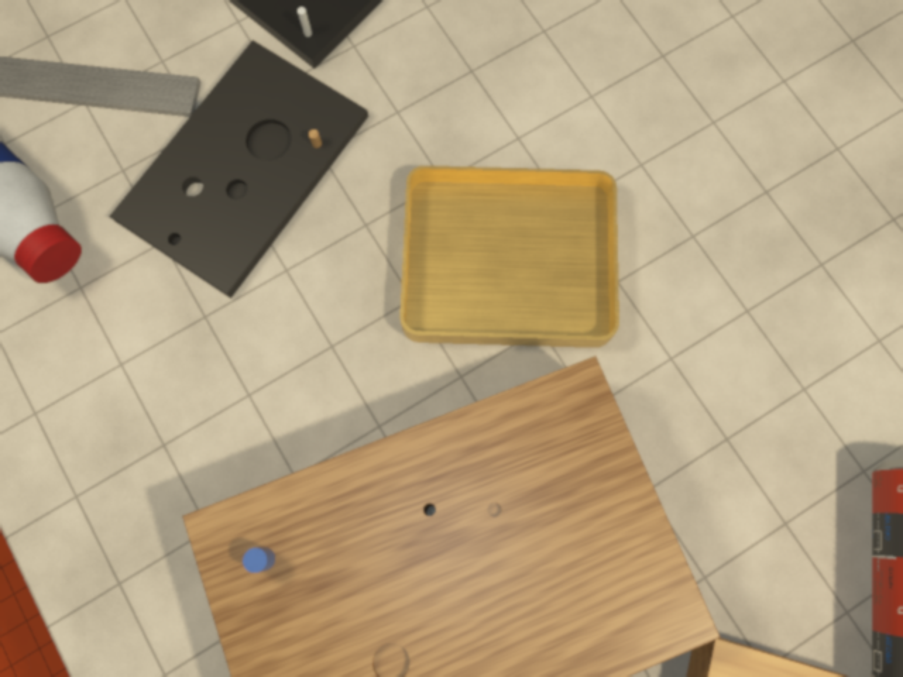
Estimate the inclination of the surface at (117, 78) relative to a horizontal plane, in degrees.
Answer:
0
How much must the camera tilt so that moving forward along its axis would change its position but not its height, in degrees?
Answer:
77
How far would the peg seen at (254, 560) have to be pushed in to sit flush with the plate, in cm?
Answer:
1.6
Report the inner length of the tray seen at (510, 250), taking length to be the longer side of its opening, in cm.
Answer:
11.1
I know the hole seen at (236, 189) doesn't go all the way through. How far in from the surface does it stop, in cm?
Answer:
0.6
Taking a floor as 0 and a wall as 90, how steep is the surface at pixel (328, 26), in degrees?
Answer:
0
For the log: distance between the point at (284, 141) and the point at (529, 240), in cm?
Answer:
15.2
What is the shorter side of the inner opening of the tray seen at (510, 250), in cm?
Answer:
9.2
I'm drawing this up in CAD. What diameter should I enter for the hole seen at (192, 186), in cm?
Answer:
1.2
